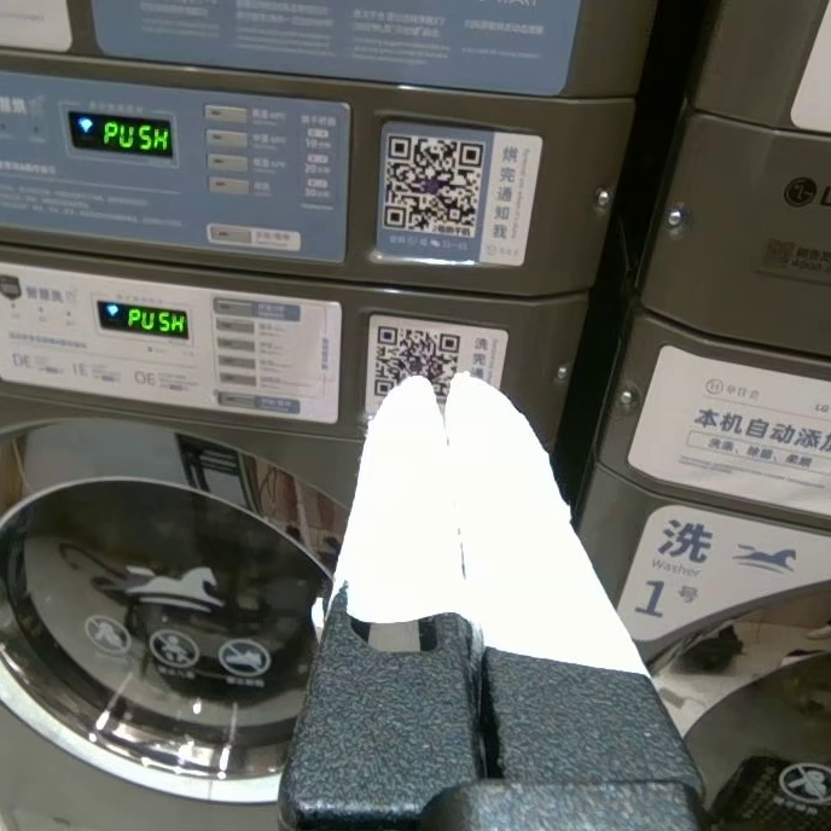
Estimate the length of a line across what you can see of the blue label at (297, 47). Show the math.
True span ≈ 28.1 cm
Endpoints: (102, 47), (573, 47)
Span in pixels = 573 - 102 = 471 px
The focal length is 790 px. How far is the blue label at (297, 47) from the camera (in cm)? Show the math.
Depth = focal length × true span / span in pixels = 790 × 28.1 / 471 = 47.1 cm
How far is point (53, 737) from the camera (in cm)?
93.8
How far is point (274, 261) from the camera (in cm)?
54.4
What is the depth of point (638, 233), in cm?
55.8
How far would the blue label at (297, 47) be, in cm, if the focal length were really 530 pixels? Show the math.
Depth = focal length × true span / span in pixels = 530 × 28.1 / 471 = 31.6 cm
